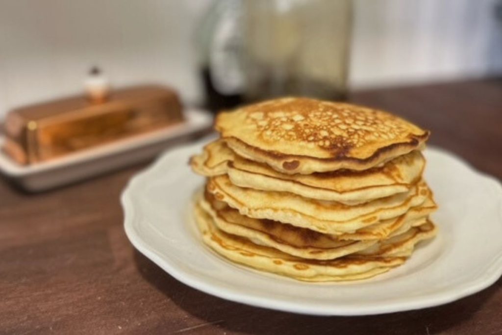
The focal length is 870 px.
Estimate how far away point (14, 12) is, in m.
0.792
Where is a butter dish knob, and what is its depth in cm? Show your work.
Position in the image: (97, 86)
Edges: (94, 66), (99, 103)
Span in the image = √((99 − 94)² + (103 − 66)²) = 37 px
Real span ≈ 3.1 cm
Distance from the camera = focal length × real span ÷ span in the image = 870 × 3.1 ÷ 37 = 72.9 cm
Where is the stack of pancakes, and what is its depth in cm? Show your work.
Position in the image: (314, 190)
Edges: (192, 167), (431, 197)
Span in the image = √((431 − 192)² + (197 − 167)²) = 241 px
Real span ≈ 14.4 cm
Distance from the camera = focal length × real span ÷ span in the image = 870 × 14.4 ÷ 241 = 52.0 cm
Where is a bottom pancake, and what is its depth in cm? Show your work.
Position in the image: (289, 262)
Edges: (202, 237), (399, 265)
Span in the image = √((399 − 202)² + (265 − 237)²) = 199 px
Real span ≈ 11.9 cm
Distance from the camera = focal length × real span ÷ span in the image = 870 × 11.9 ÷ 199 = 52.0 cm
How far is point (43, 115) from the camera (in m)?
0.683
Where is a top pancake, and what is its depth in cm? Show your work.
Position in the image: (317, 135)
Edges: (216, 129), (426, 140)
Span in the image = √((426 − 216)² + (140 − 129)²) = 210 px
Real span ≈ 12.8 cm
Distance from the camera = focal length × real span ÷ span in the image = 870 × 12.8 ÷ 210 = 53.0 cm
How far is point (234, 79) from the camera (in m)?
0.878
